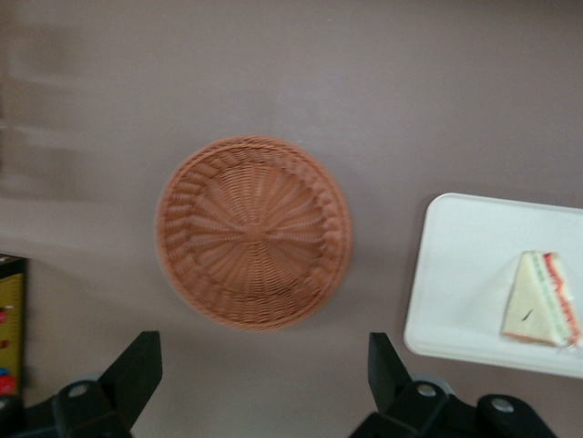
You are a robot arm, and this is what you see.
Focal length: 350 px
Prompt: Estimate the distance from the camera to the tray @ (465, 274). No need to be exact. Tell me briefly.
Response: Roughly 0.56 m from the viewpoint.

Prompt: How far do you reckon the tray @ (465, 274) is from the basket @ (253, 233)? No need to be exact. Tell me briefly.
Response: Somewhere around 0.34 m.

Prompt: Find the distance between the point at (36, 408) and the camera. No need to be exact. Tell me briefly.
Response: Approximately 0.10 m.

Prompt: Looking at this photo, what's the depth of the sandwich @ (542, 302)? No need to be exact. Tell me briefly.
Response: Maybe 0.50 m.

Prompt: Depth of the basket @ (253, 233) from the viewer? No need to be exact. Tell me briefly.
Response: It's about 0.56 m away.

Prompt: Depth-wise, how much farther is the point at (353, 131) than the point at (71, 405)? No need to be exact. Tell me briefly.
Response: Roughly 0.45 m farther from the camera.

